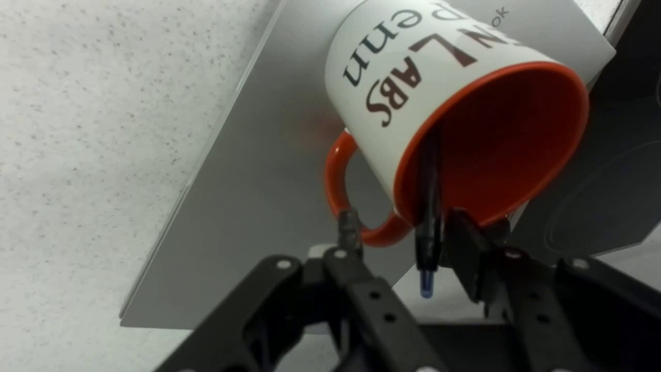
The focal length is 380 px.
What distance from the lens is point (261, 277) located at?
11.2 cm

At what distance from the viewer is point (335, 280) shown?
112 mm

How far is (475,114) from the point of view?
188 millimetres

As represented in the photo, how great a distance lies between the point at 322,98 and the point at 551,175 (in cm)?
12.6

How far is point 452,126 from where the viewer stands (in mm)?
195

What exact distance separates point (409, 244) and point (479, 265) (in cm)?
21.2

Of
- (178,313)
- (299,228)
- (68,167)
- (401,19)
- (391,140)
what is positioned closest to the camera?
(391,140)

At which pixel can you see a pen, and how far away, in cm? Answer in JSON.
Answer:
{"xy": [430, 228], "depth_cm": 15.7}

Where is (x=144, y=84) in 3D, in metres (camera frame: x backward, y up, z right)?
(-0.205, 0.056, -0.102)

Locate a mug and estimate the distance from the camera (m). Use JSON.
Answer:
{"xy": [434, 104], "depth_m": 0.130}

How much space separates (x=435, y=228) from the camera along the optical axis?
0.516 ft

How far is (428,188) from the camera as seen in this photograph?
0.530ft

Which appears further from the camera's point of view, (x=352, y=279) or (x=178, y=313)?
(x=178, y=313)

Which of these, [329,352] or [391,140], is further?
[329,352]

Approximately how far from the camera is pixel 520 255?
125 millimetres

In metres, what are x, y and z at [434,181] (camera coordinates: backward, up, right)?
(-0.161, 0.003, 0.043)

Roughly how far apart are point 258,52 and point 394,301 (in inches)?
5.92

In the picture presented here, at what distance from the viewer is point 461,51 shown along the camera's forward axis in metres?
0.137

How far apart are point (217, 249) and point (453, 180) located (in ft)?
0.575
